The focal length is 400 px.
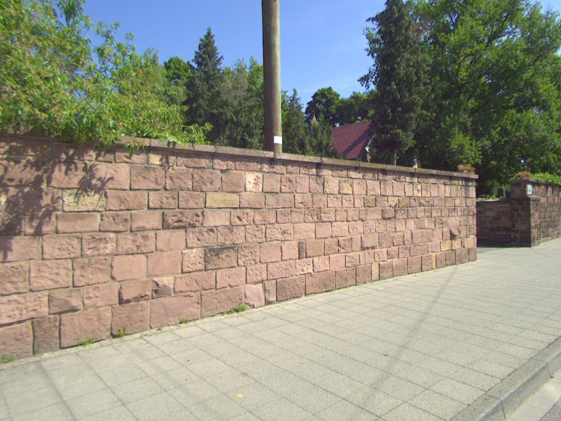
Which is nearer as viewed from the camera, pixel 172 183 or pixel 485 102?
pixel 172 183

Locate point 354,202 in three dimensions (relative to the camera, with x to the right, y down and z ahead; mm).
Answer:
(1187, -119, 6423)

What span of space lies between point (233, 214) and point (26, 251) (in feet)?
7.13

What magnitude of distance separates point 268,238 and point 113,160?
85.3 inches

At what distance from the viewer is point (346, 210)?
6.29 meters

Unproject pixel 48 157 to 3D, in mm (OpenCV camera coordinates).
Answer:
(-2105, -460, 3587)

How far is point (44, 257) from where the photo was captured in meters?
3.57

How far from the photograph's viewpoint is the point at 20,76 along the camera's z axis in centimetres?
358

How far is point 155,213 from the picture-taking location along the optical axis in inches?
166

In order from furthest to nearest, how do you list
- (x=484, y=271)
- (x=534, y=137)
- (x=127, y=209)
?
(x=534, y=137)
(x=484, y=271)
(x=127, y=209)

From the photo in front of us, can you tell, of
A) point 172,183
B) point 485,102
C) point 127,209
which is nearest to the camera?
point 127,209

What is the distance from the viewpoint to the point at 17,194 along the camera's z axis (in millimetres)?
3423

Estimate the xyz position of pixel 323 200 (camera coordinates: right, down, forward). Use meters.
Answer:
(0.64, -0.14, 5.95)

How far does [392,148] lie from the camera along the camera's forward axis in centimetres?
1796

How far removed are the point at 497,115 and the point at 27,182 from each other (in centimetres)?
3303

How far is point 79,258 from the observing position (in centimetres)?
375

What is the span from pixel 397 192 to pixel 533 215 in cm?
792

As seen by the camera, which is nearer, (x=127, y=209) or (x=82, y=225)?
(x=82, y=225)

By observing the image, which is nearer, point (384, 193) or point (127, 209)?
point (127, 209)

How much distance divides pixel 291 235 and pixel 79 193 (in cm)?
274

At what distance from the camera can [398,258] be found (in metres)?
7.26

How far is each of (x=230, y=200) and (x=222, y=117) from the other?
21.7m

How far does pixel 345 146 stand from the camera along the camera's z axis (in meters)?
50.1
